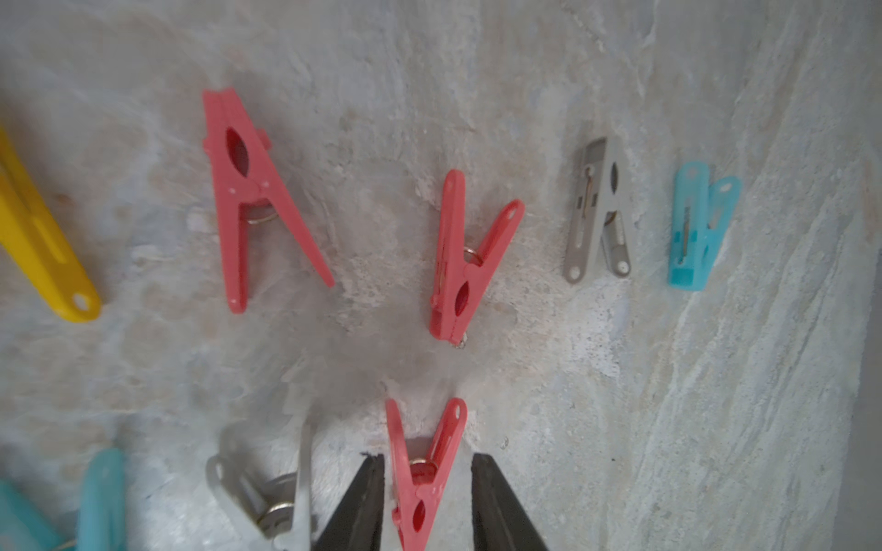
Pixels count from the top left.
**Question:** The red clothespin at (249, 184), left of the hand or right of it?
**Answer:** Left.

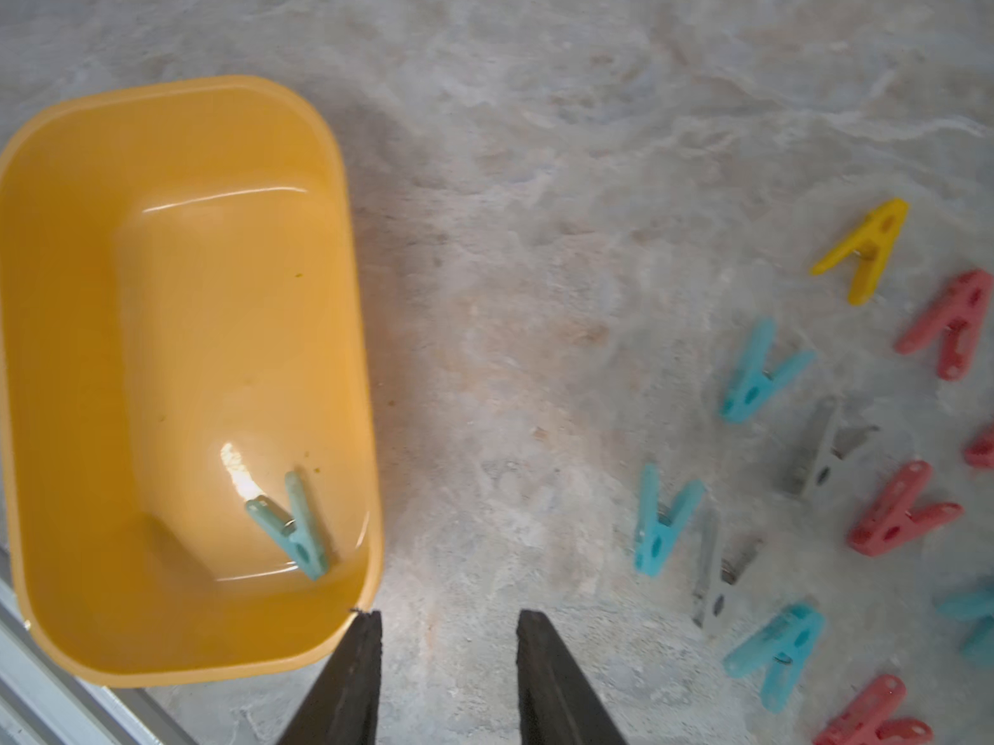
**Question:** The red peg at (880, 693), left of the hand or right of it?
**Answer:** Right.

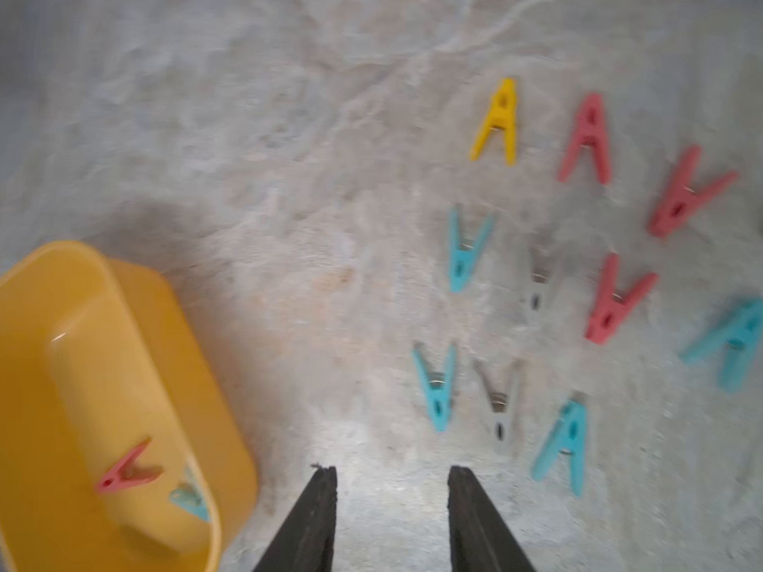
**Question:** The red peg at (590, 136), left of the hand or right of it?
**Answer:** Right.

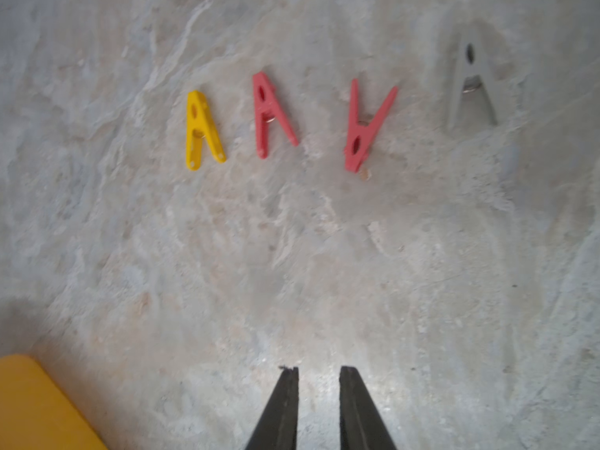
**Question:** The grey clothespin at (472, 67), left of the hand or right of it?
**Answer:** Right.

